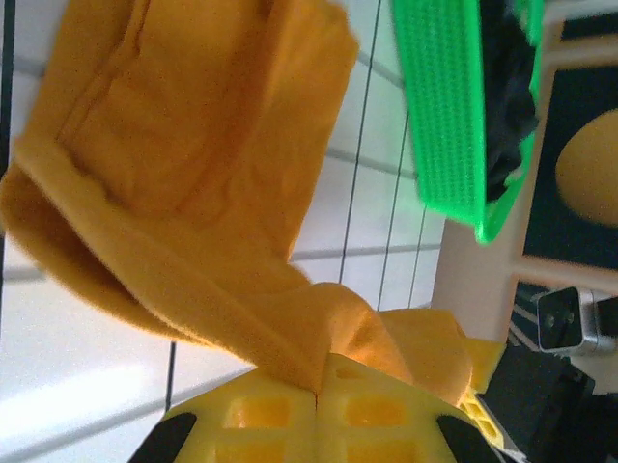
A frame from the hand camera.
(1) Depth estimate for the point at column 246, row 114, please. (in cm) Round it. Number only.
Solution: 27
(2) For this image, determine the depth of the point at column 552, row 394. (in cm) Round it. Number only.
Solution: 21
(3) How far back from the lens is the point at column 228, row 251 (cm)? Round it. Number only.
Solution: 27
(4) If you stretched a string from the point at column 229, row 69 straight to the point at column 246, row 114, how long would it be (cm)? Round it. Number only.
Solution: 3
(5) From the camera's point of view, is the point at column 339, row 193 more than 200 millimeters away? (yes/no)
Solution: Yes
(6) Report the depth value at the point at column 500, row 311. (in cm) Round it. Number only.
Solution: 66
